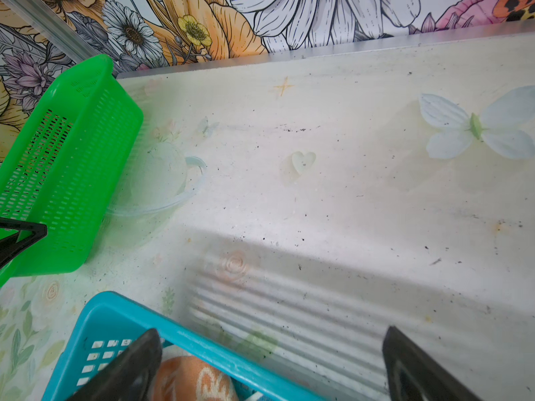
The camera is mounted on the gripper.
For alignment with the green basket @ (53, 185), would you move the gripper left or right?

left

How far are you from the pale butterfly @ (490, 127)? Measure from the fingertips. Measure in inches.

around 11.8 in

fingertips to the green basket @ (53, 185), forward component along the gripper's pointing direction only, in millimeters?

around 249 mm

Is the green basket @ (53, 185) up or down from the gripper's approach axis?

down

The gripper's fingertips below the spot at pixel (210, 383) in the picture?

no

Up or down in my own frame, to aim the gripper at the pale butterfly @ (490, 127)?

up

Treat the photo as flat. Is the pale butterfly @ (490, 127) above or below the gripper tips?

above

